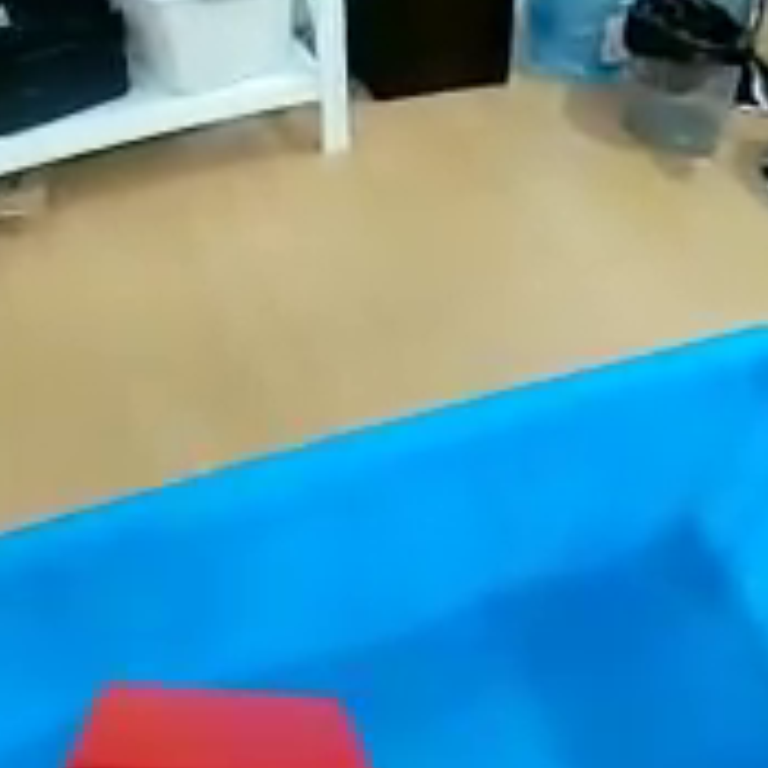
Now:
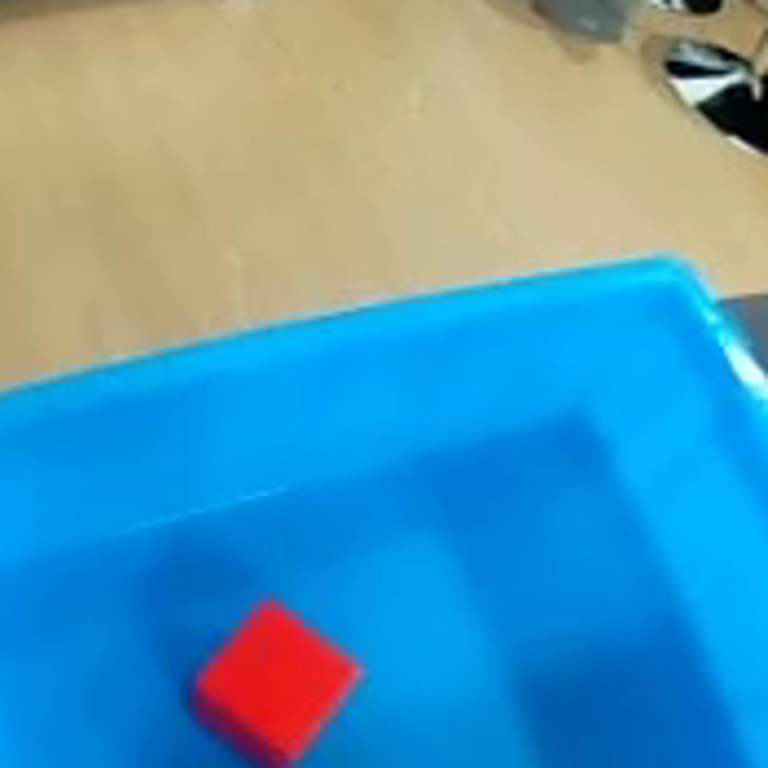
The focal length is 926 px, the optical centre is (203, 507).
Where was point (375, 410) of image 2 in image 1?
[432, 539]
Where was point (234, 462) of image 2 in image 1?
[267, 612]
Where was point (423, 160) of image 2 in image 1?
[533, 297]
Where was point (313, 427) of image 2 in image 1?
[358, 565]
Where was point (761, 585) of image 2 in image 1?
out of view
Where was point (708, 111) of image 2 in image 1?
out of view
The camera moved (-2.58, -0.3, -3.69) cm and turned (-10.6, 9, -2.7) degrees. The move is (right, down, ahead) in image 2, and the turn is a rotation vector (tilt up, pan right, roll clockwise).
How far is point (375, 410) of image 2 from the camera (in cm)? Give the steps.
Match in image 1: (432, 539)
Lens distortion: small
With the camera's turn undone = (432, 539) rotated by (10.6, -9, 2.7) degrees = (286, 375)
Disparity in x = 286 - 375 = -89 px
Pixels from centre = 286 - 203 = 83 px
Depth = (focal length × move right - pixels from centre × move ahead) / disparity = (926 × (-2.58) - 83 × (-3.69)) / (-89) = (-2389.08 - (-306.27)) / (-89) = -2082.81 / (-89) = 23.4 cm
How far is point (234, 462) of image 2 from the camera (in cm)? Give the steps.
Match in image 1: (267, 612)
Lens distortion: small
With the camera's turn undone = (267, 612) rotated by (10.6, -9, 2.7) degrees = (120, 439)
Disparity in x = 120 - 234 = -114 px
Pixels from centre = 120 - 203 = -83 px
Depth = (focal length × move right - pixels from centre × move ahead) / disparity = (926 × (-2.58) - (-83) × (-3.69)) / (-114) = (-2389.08 - 306.27) / (-114) = -2695.35 / (-114) = 23.6 cm
